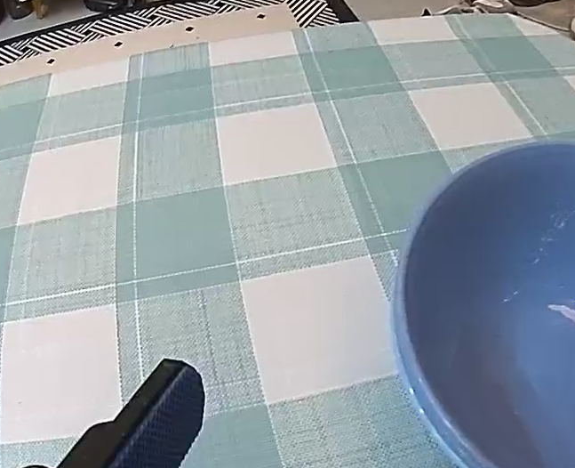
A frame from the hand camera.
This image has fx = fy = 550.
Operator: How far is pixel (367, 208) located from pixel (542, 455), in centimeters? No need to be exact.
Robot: 21 centimeters
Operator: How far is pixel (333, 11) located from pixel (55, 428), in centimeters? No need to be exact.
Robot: 161 centimeters
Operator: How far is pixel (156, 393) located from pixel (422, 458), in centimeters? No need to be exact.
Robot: 21 centimeters
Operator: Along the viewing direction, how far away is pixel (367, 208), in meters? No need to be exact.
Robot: 0.39 meters
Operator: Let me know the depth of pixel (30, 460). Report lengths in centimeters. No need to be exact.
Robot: 28 centimeters
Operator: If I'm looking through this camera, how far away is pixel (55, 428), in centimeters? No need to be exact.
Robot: 30 centimeters
